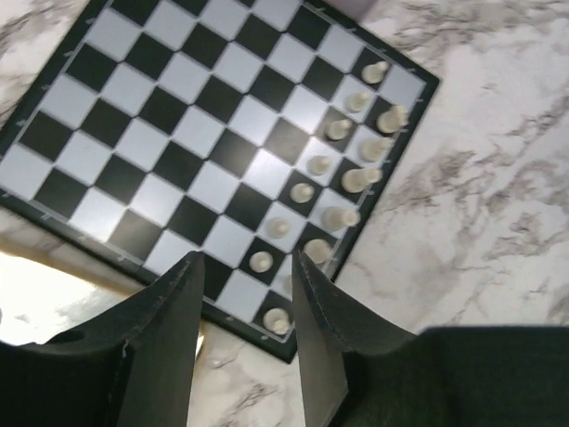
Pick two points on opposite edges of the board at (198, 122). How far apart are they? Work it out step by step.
True size ≈ 28.1 cm
Edges: (59, 45), (368, 217)
Size in the image = sqrt((368 - 59)^2 + (217 - 45)^2) = 354 px
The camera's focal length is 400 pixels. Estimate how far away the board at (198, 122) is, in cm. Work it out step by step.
Distance = focal length * true size / size in the image = 400 * 28.1 / 354 = 31.8 cm
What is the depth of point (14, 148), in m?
0.297
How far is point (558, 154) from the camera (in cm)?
39.2
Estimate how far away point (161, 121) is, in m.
0.315
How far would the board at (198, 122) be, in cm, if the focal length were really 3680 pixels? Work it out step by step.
Distance = focal length * true size / size in the image = 3680 * 28.1 / 354 = 292.1 cm
